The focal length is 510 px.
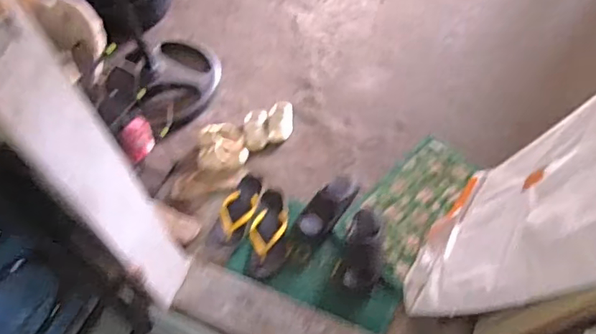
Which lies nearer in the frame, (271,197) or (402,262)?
(402,262)

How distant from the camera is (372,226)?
4.885ft

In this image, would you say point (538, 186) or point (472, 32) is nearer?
point (538, 186)

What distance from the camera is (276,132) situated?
6.030 feet

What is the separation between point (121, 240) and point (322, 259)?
608mm

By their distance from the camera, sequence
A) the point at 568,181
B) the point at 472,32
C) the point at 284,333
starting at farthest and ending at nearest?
the point at 472,32, the point at 284,333, the point at 568,181

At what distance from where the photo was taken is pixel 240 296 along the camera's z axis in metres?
1.41

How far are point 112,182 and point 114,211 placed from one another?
76mm

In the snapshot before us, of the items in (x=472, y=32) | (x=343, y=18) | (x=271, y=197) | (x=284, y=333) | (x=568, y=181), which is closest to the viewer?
(x=568, y=181)

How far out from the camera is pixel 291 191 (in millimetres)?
1755

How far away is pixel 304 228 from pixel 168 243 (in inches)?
16.74

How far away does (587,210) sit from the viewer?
919 millimetres

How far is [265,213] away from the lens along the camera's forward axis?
1.63 meters

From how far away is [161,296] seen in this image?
1366mm

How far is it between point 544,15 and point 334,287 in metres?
1.45

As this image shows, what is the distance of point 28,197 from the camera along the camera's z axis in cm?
96.4

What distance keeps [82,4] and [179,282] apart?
2.513 ft

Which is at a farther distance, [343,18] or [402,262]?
[343,18]

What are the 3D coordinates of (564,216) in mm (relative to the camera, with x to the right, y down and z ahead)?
(515, 97, 987)

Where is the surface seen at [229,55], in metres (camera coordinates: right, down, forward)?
(-0.286, -0.466, 2.127)

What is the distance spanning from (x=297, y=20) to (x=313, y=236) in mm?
1058

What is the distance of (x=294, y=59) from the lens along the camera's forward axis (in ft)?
6.81

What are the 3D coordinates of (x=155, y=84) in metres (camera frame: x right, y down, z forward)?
(-0.512, -0.295, 1.833)
